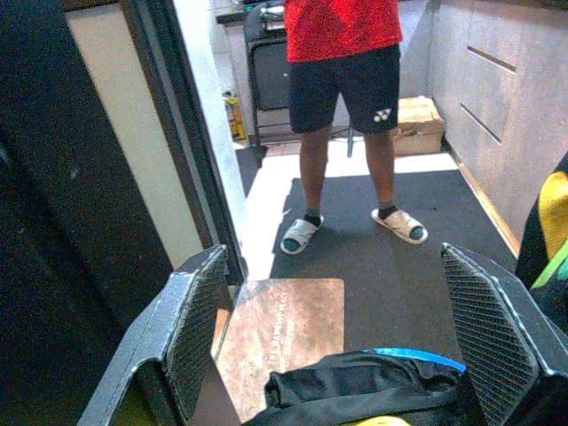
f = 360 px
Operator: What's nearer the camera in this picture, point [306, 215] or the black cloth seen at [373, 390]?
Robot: The black cloth seen at [373, 390] is in front.
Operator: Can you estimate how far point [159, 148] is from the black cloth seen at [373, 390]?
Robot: approx 791 mm
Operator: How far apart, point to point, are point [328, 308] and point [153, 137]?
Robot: Looks like 735 mm.
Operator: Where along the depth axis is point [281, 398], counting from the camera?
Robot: 361 mm, roughly.
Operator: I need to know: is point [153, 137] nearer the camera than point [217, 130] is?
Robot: yes
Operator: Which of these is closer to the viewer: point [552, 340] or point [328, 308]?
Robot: Point [552, 340] is nearer the lens.
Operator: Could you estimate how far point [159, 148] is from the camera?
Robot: Point [159, 148] sits about 944 mm away.
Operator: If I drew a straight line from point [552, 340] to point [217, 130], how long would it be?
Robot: 1161 mm or so.
